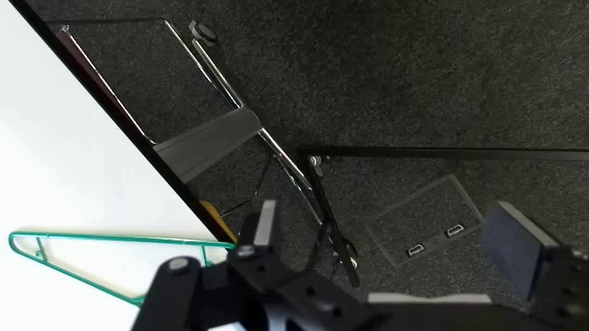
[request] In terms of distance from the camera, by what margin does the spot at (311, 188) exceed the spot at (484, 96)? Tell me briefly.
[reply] About 6.3 inches further away.
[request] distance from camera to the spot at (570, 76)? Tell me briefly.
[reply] Depth: 38.2 inches.
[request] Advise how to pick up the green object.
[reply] Grasp one of its thin bars with the fingers on either side, and lift it gently off the white surface.
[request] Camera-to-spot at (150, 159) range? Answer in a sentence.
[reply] It's roughly 20.6 inches from the lens.
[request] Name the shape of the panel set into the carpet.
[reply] Rectangular
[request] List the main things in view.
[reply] White tabletop, green hanger, folding chair, dark carpet, floor panel, black metal frame, gripper
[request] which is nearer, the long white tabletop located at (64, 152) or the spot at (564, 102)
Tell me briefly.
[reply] The long white tabletop located at (64, 152), it seems.
